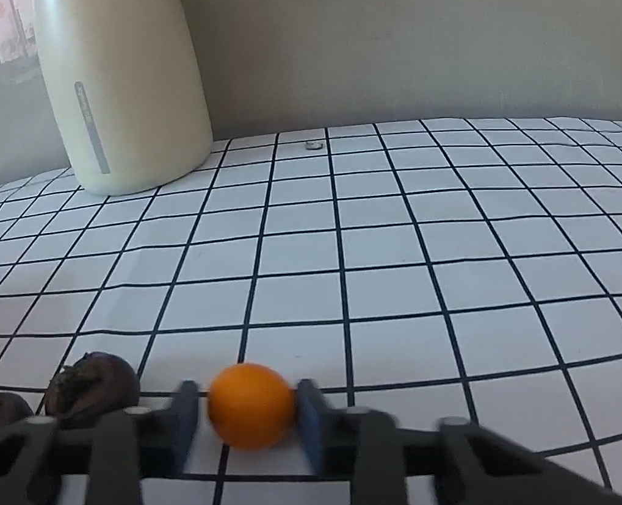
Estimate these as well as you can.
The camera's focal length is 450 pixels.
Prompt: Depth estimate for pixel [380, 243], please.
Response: About 0.256 m.

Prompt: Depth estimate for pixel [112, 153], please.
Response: About 0.325 m.

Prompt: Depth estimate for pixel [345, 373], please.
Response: About 0.181 m.

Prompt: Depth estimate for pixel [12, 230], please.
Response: About 0.332 m.

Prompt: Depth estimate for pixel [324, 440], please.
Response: About 0.092 m.

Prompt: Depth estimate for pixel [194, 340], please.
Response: About 0.205 m.

